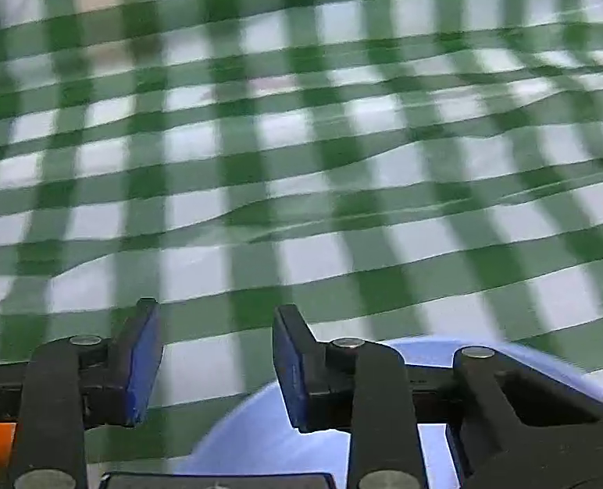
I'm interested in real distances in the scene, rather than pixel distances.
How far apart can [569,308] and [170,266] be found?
20.7 cm

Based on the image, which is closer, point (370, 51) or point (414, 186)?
point (414, 186)

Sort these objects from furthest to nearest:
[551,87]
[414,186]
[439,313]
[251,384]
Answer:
[551,87] → [414,186] → [439,313] → [251,384]

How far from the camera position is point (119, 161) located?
361mm

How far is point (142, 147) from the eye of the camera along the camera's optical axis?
1.206 feet

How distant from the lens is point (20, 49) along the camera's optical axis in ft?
1.288

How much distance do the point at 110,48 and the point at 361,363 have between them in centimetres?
38.7

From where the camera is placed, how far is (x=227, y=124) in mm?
379

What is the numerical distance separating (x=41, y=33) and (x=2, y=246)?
0.597ft

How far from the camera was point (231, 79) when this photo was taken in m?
0.428

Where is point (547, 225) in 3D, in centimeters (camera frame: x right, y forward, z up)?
(14.0, 31.2, 0.8)

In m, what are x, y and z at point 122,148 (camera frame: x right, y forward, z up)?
(-0.117, 0.367, 0.062)

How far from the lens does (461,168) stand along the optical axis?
13.58 inches

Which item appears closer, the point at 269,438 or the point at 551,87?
the point at 269,438

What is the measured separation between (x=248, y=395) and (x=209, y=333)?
1.51 inches

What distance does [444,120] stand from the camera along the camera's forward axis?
0.374 meters

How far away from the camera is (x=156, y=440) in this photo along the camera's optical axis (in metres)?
0.235

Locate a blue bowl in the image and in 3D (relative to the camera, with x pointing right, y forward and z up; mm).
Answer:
(263, 427), at (-13, 219, -71)
